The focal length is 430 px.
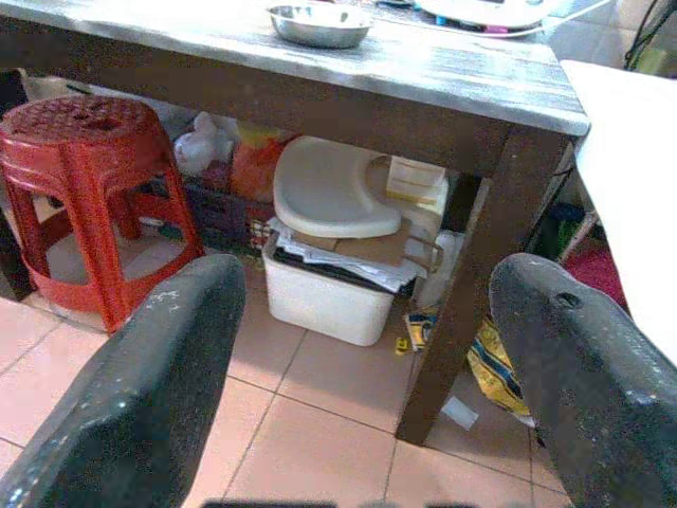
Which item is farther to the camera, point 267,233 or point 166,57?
point 267,233

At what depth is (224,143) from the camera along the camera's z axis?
1191 mm

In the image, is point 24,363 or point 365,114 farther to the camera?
point 24,363

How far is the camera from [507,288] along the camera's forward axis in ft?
0.315

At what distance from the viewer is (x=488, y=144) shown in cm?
46.7

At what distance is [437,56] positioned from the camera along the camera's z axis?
1.798 ft

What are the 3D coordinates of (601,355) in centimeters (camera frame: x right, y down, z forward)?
(3.9, 1.5, 6.5)

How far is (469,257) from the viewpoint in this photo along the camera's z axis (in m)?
0.561

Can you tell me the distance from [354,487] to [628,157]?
697 mm

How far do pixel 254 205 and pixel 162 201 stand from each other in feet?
0.762

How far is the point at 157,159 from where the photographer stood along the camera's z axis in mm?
866

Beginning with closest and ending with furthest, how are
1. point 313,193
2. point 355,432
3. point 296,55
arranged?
point 296,55 → point 355,432 → point 313,193

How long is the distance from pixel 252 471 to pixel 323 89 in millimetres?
674

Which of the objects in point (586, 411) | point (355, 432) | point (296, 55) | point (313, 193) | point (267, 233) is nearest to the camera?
point (586, 411)

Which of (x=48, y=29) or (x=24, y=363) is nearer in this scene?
(x=48, y=29)

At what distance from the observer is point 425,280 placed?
40.12 inches

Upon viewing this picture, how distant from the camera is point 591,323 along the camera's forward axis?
0.070m

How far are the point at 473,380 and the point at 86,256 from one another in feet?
2.807

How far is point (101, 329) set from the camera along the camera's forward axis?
0.975m

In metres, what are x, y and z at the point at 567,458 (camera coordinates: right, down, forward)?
(0.038, 0.034, 0.072)

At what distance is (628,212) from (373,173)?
837 mm

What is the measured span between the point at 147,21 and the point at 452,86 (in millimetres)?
362

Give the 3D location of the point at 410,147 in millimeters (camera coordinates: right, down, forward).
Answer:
(78, -121, 494)
